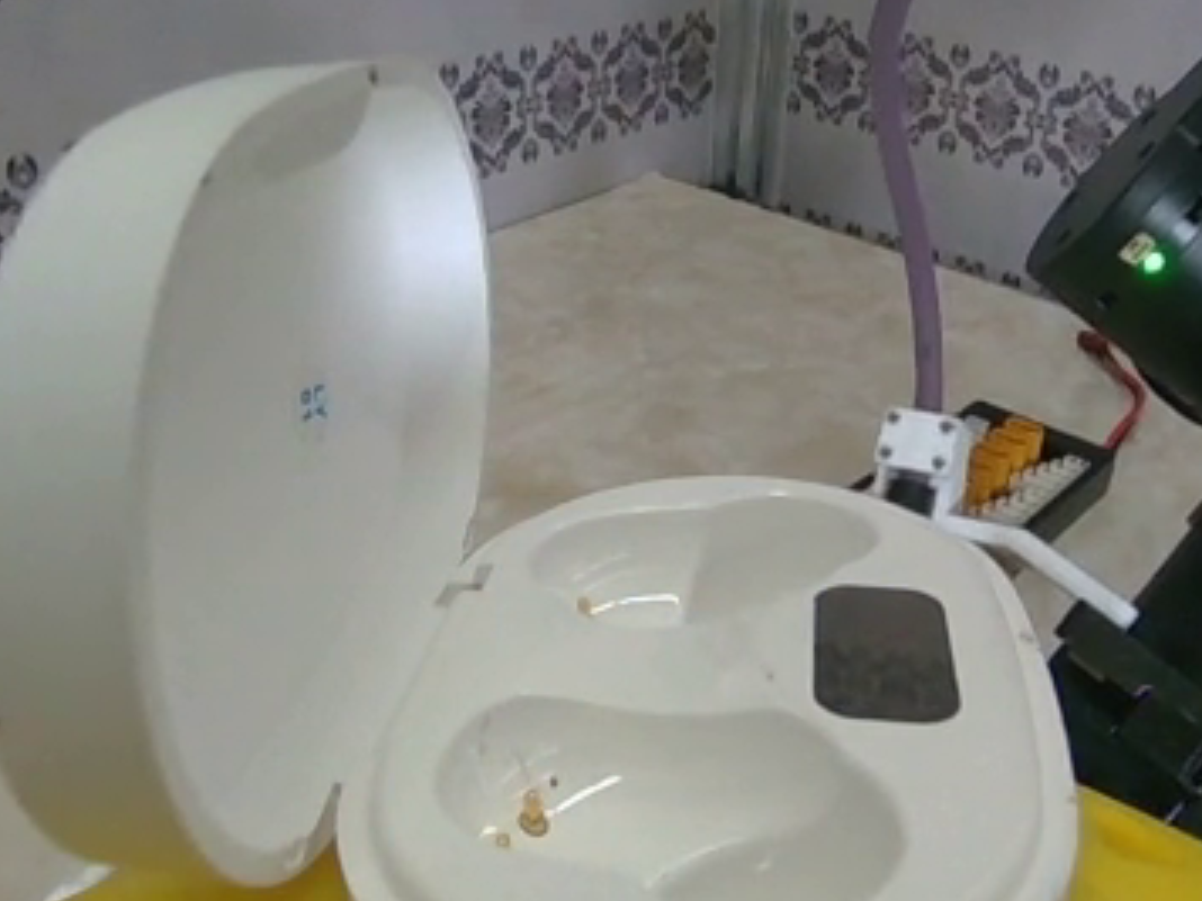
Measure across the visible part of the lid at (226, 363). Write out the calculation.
Real size ≈ 3.8 cm
Edge pixels: (188, 868), (249, 77)
Apparent size = √((249 - 188)² + (868 - 77)²) = 793 px
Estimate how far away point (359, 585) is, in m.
0.093
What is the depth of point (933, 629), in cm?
8.3
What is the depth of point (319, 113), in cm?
7.8
